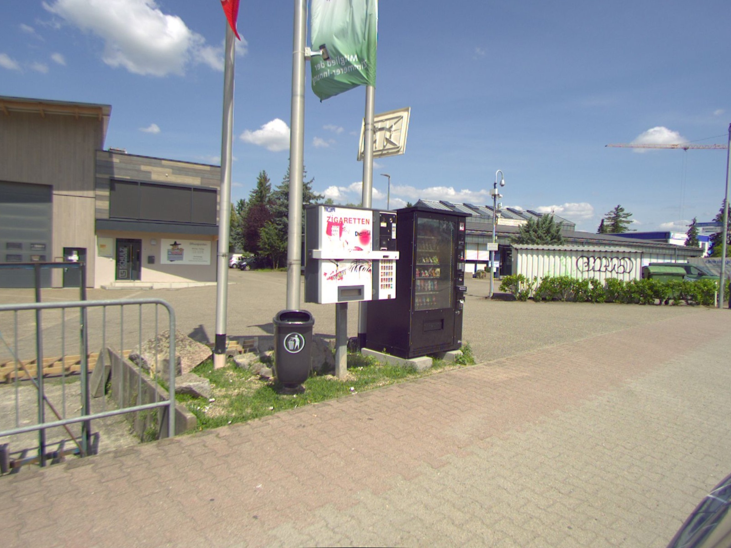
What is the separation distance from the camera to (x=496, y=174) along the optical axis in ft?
64.6

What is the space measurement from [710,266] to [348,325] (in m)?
29.2

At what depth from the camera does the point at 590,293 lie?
1753cm

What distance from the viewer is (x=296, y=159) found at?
4.68m

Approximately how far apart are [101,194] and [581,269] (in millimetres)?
25129

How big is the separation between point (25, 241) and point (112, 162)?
20.1 feet

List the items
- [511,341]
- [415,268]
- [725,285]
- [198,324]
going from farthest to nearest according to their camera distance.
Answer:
[725,285], [198,324], [511,341], [415,268]

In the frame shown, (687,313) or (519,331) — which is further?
(687,313)

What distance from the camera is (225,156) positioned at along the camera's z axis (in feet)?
20.3

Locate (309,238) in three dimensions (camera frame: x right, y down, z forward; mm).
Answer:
(-614, -376, 4923)

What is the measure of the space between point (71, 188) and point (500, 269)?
28.7 meters

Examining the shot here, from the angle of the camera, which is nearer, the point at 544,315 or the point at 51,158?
the point at 544,315

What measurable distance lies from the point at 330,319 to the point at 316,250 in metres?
6.17

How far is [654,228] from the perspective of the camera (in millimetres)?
65547

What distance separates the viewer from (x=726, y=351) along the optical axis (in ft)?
25.2

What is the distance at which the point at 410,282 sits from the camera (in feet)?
19.1

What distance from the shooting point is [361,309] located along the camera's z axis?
660 cm

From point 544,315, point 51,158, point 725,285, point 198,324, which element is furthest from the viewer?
point 51,158

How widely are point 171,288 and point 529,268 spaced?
18.0 metres

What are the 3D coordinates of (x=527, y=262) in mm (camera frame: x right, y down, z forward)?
(6480, -446, 18362)

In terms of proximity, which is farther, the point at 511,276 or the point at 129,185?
the point at 129,185

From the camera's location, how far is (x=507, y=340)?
7.70 m

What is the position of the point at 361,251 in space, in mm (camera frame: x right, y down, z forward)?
(-43, -244, 5104)
